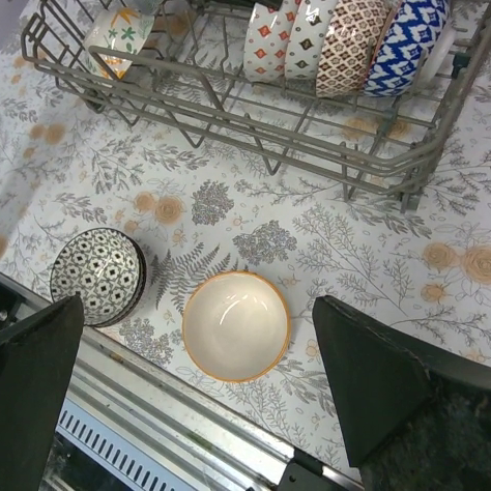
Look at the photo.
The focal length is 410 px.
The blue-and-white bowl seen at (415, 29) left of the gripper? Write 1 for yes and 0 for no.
0
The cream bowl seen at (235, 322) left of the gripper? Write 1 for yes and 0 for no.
0
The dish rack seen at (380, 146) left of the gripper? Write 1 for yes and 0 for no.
0
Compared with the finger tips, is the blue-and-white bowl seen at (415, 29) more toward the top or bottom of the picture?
top
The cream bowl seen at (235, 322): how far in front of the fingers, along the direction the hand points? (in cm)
14
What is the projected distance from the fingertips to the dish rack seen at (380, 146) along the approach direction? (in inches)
12
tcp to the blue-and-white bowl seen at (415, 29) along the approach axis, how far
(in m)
0.29
